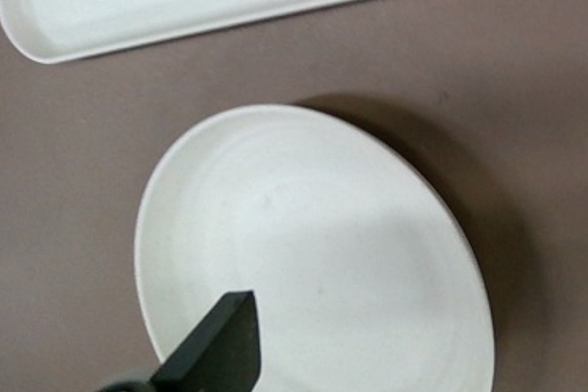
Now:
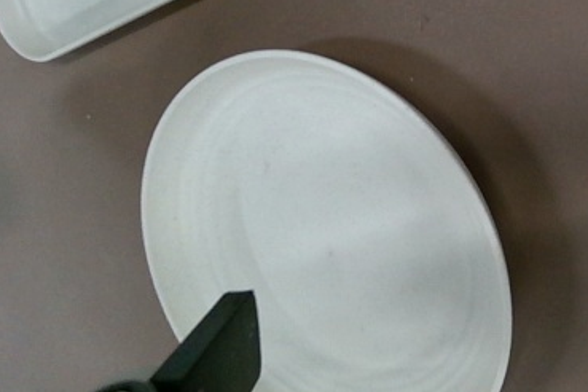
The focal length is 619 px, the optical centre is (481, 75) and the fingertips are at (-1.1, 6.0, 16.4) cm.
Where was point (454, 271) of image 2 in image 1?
[438, 318]
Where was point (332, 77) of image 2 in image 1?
[342, 134]
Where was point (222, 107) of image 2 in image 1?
[232, 141]
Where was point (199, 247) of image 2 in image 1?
[189, 268]
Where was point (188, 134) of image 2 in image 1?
[195, 163]
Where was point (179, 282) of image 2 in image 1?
[165, 299]
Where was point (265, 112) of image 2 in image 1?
[271, 153]
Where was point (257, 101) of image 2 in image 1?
[265, 142]
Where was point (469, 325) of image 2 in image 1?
[450, 366]
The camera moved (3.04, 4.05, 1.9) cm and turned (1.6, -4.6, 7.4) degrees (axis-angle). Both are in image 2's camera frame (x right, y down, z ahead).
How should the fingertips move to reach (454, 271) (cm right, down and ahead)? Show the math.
Same point in image 1: (438, 318)
Lens distortion: small
Corrected for the turn = (438, 318) rotated by (-1.6, 4.6, -7.4) degrees = (521, 338)
Parallax in x = 521 - 454 = 67 px
Pixels from centre = 521 - 481 = 40 px
Depth = (focal length * move right - pixels from centre * move ahead) / parallax = (619 * 3.04 - 40 * 1.9) / 67 = (1881.76 - 76) / 67 = 1805.76 / 67 = 27.0 cm
Right of the camera = (x - centre x) * depth / focal length = (454 - 481) * 27.0 / 619 = -1.2 cm
Down from the camera = (y - centre y) * depth / focal length = (271 - 75) * 27.0 / 619 = 8.5 cm
From the fingertips = (right, down, depth) - fingertips = (-1.2, 8.5, 27.0) - (-1.1, 6.0, 16.4) = (-0.1, 2.5, 10.6) cm
Would closing now pinch that exact spot? no
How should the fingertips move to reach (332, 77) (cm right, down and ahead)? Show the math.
Same point in image 1: (342, 134)
Lens distortion: small
Corrected for the turn = (342, 134) rotated by (-1.6, 4.6, -7.4) degrees = (403, 165)
Parallax in y = 165 - 77 = 88 px
Pixels from centre = 165 - 75 = 90 px
Depth = (focal length * move down - pixels from centre * move ahead) / parallax = (619 * 4.05 - 90 * 1.9) / 88 = (2506.95 - 171) / 88 = 2335.95 / 88 = 26.5 cm
Right of the camera = (x - centre x) * depth / focal length = (332 - 481) * 26.5 / 619 = -6.4 cm
Down from the camera = (y - centre y) * depth / focal length = (77 - 75) * 26.5 / 619 = 0.1 cm
From the fingertips = (right, down, depth) - fingertips = (-6.4, 0.1, 26.5) - (-1.1, 6.0, 16.4) = (-5.3, -5.9, 10.1) cm
Would closing now pinch that exact spot? no
